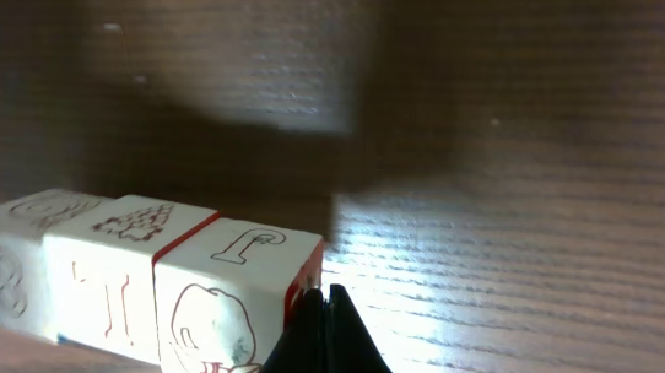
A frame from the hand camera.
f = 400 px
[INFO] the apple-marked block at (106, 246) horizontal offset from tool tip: 47 mm left
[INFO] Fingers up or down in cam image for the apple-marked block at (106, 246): up
